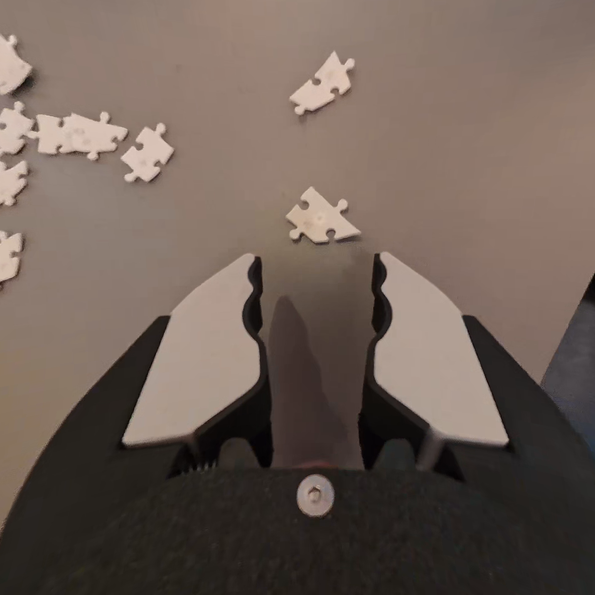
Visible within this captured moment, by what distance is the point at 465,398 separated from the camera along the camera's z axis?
67 mm

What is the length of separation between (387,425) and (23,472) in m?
0.218

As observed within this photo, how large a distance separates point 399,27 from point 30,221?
26.5cm

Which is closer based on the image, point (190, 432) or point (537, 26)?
point (190, 432)

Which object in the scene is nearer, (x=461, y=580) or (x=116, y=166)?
(x=461, y=580)

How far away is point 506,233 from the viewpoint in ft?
0.493

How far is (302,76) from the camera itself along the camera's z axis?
18.7cm

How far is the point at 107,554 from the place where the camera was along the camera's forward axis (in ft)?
0.156

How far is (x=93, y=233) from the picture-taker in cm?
20.3

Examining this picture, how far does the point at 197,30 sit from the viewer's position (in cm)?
20.7

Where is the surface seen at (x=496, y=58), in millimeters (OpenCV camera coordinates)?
(115, -138, 162)

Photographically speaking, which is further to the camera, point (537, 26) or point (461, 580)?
point (537, 26)

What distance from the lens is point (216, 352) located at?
8.2cm

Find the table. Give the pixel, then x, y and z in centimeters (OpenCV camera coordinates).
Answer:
(451,77), at (9.0, -12.9, 16.6)

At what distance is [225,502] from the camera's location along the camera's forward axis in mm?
51

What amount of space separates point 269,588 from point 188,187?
0.194 meters

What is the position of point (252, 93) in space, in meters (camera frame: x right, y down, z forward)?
(-0.028, -0.131, 0.192)

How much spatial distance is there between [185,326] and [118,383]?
21mm
